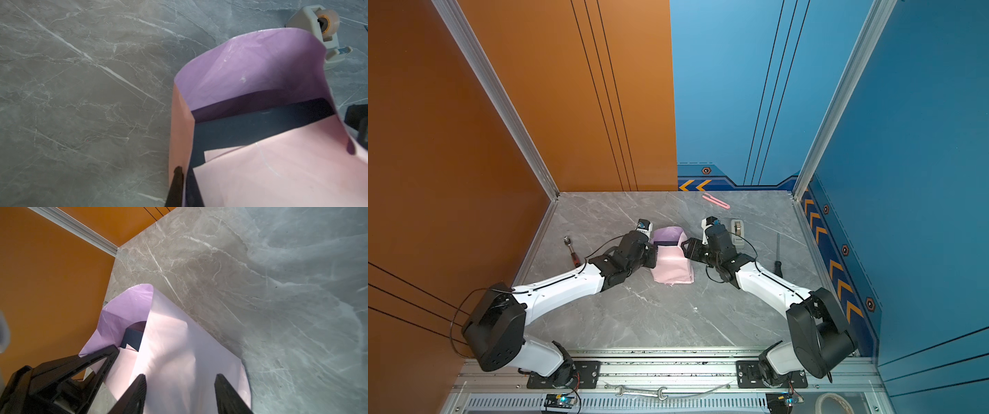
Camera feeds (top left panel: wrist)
* **the dark gift box @ (245, 127) lateral offset from jaws:** 4.5 cm right
* **forward reach from the fingertips to the dark gift box @ (245, 127):** 2.8 cm
* **Cam view up-or-down from the gripper axis for the dark gift box @ (245, 127):** Up
